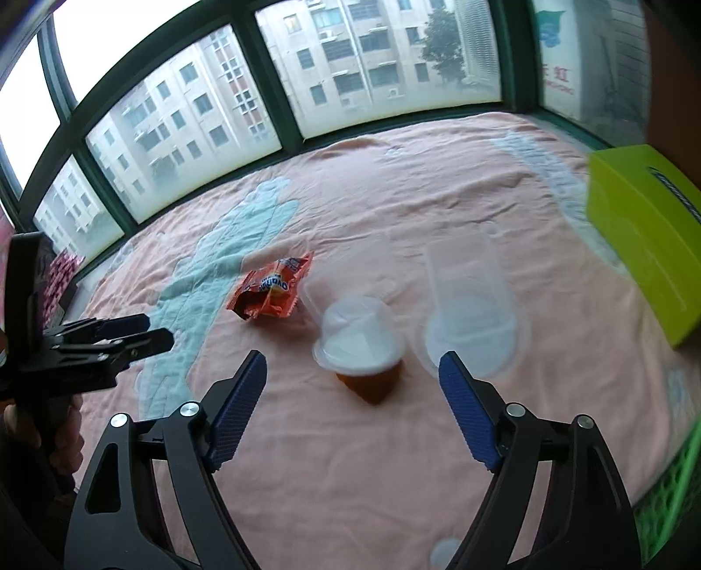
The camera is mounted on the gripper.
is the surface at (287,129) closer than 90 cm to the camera Yep
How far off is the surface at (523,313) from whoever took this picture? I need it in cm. 19.4 cm
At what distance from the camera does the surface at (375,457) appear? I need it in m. 0.158 m
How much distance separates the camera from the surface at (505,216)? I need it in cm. 27.3 cm
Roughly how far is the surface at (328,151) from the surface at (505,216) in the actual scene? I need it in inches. 15.9 in
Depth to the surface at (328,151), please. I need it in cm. 53.1 cm
